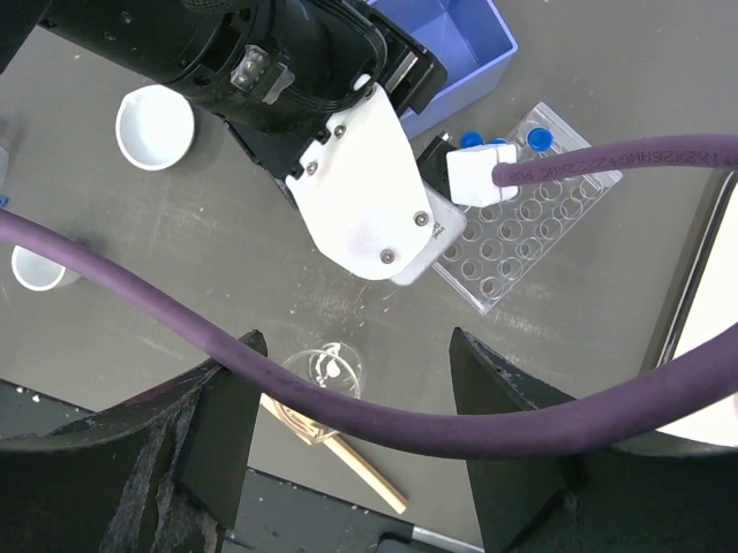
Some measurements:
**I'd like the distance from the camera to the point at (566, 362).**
34.1 centimeters

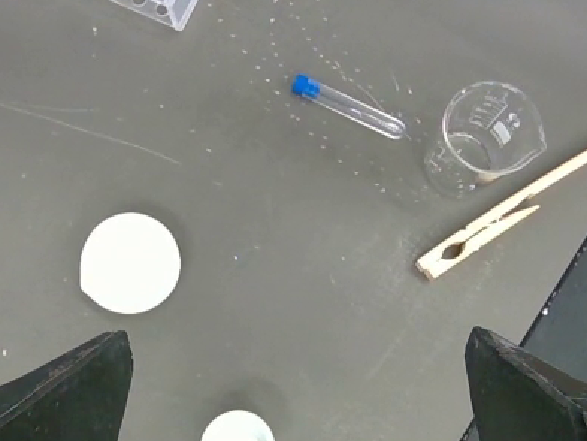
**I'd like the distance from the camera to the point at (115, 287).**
37.7 centimeters

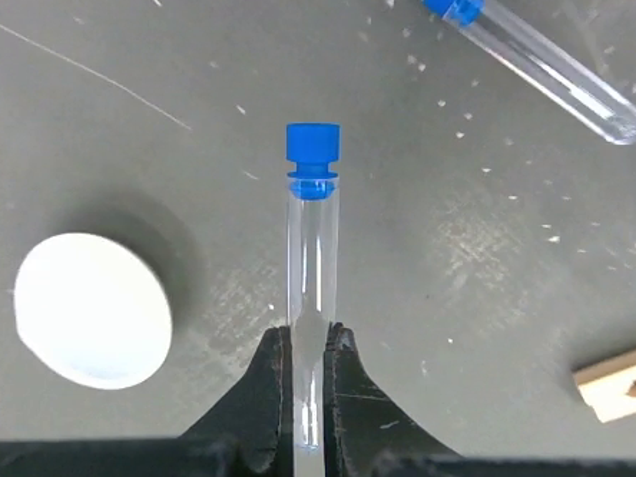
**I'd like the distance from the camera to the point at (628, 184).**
19.8 centimeters

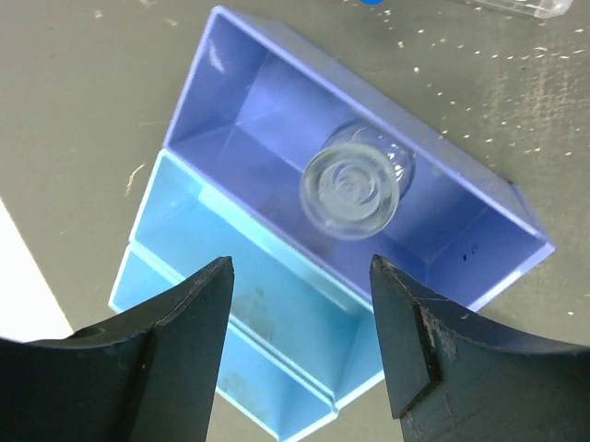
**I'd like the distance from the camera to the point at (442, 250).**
22.9 centimeters

